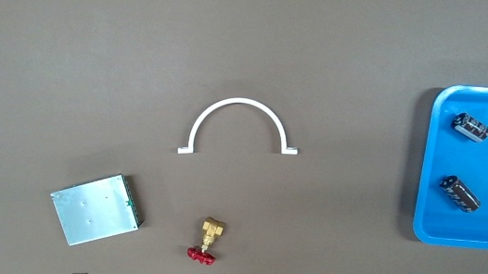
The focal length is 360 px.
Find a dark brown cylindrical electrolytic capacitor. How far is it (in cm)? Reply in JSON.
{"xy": [451, 183], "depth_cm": 58.6}
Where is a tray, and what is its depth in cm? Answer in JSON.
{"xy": [481, 164], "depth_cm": 60.3}
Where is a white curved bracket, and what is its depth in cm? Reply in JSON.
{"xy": [187, 150], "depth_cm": 59.8}
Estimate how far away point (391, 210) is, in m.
0.624
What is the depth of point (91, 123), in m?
0.624
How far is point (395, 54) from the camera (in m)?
0.581
